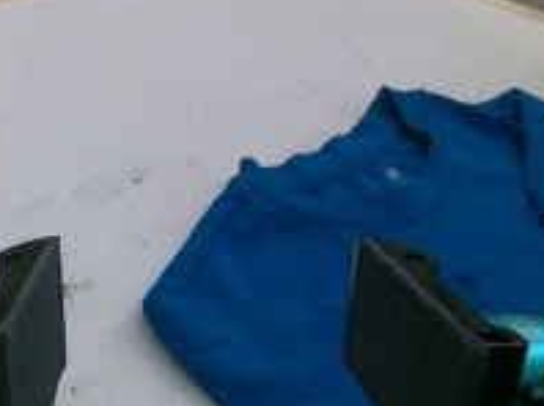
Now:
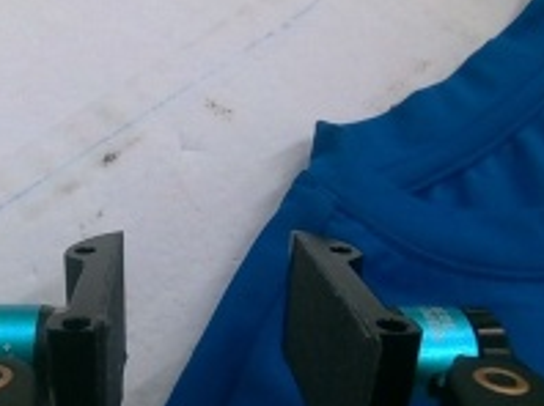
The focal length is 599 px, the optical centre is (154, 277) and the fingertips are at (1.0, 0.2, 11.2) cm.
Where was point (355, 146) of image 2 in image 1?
[264, 176]
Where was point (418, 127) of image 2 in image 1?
[297, 170]
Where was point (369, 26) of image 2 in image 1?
[274, 131]
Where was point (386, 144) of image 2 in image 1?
[280, 176]
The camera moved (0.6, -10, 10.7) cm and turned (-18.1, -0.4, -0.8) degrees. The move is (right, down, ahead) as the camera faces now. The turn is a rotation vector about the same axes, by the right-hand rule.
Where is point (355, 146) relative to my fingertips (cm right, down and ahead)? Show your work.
Same point in image 1: (264, 176)
Lens distortion: small
Corrected for the turn = (264, 176) rotated by (18.1, 0.4, 0.8) degrees = (284, -36)
Disparity in y = -36 - 146 = -182 px
Pixels from centre = -36 - 277 = -313 px
Depth = (focal length · move down - pixels from centre · move ahead) / disparity = (599 · (-10) - (-313) · 10.7) / (-182) = (-5990 - (-3349.1)) / (-182) = -2640.9 / (-182) = 14.5 cm
Right of the camera = (x - centre x) · depth / focal length = (355 - 154) · 14.5 / 599 = 4.9 cm
Down from the camera = (y - centre y) · depth / focal length = (146 - 277) · 14.5 / 599 = -3.2 cm
Offset = (right, down, depth) - fingertips = (4.9, -3.2, 14.5) - (1.0, 0.2, 11.2) = (3.9, -3.4, 3.3) cm
Between the fingers? no
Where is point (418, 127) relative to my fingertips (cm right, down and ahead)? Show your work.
Same point in image 1: (297, 170)
Lens distortion: small
Corrected for the turn = (297, 170) rotated by (18.1, 0.4, 0.8) degrees = (322, -43)
Disparity in y = -43 - 127 = -170 px
Pixels from centre = -43 - 277 = -320 px
Depth = (focal length · move down - pixels from centre · move ahead) / disparity = (599 · (-10) - (-320) · 10.7) / (-170) = (-5990 - (-3424)) / (-170) = -2566 / (-170) = 15.1 cm
Right of the camera = (x - centre x) · depth / focal length = (418 - 154) · 15.1 / 599 = 6.7 cm
Down from the camera = (y - centre y) · depth / focal length = (127 - 277) · 15.1 / 599 = -3.8 cm
Offset = (right, down, depth) - fingertips = (6.7, -3.8, 15.1) - (1.0, 0.2, 11.2) = (5.7, -4.0, 3.9) cm
Between the fingers? no
